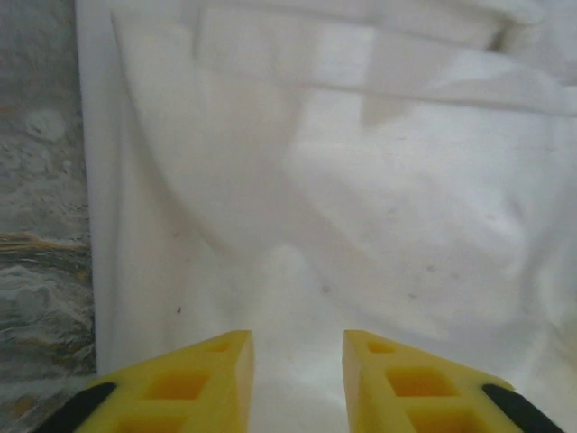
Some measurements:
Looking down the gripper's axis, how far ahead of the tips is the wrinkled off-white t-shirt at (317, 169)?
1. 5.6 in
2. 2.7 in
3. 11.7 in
2
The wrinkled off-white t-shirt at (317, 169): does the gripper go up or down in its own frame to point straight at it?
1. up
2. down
1
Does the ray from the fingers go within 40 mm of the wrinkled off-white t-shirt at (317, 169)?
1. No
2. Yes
2
